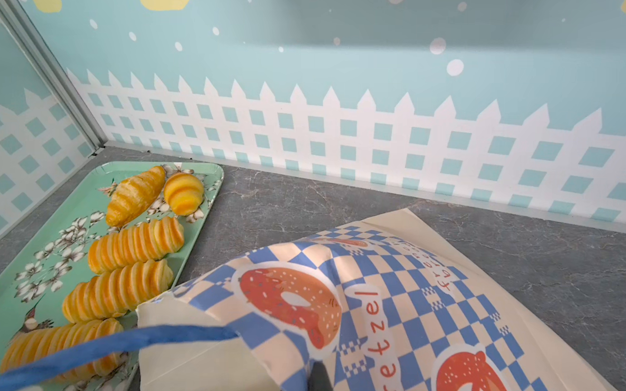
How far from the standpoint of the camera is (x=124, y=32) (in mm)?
569

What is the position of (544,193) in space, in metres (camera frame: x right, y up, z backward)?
(0.375, 0.002, -0.502)

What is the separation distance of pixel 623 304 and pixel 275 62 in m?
0.578

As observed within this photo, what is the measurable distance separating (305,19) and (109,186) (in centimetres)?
50.1

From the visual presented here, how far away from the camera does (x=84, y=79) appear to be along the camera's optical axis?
0.682 m

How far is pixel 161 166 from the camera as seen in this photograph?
633mm

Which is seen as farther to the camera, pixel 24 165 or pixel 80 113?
pixel 80 113

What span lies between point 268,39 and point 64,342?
1.588ft

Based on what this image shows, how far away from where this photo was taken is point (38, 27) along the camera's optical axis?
2.056 feet

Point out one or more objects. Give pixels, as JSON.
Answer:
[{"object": "blue cord handle", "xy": [92, 353]}]

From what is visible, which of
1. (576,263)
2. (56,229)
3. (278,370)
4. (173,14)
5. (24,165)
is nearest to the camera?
(278,370)

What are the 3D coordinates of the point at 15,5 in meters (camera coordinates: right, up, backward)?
(-0.575, 0.342, -0.595)

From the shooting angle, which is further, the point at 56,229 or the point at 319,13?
the point at 56,229

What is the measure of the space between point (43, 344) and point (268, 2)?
20.48 inches

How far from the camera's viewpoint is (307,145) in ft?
1.961

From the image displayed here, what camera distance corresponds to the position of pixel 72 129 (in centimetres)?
74.1

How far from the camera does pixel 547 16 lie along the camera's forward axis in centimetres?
36.5

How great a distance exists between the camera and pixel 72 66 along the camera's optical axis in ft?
2.192
